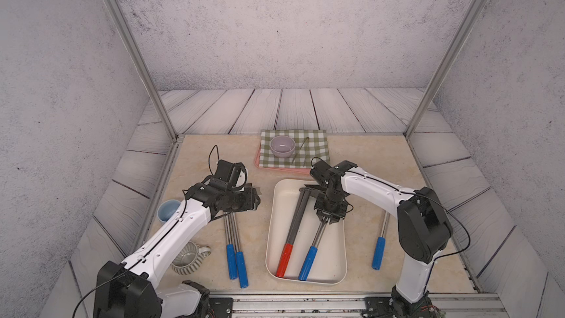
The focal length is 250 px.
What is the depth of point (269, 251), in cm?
86.4
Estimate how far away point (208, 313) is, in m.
0.735
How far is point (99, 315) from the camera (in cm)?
42.0
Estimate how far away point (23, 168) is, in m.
0.527
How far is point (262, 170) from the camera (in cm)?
109.6
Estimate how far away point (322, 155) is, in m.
1.133
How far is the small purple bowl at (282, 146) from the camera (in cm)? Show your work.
Real size ~ 11.1 cm
Edges: (270, 146), (294, 146)
Size in pixels = 294 - 270 = 24 px
Depth = focal length * real size / size in pixels = 250 * 11.1 / 24 = 115.6 cm
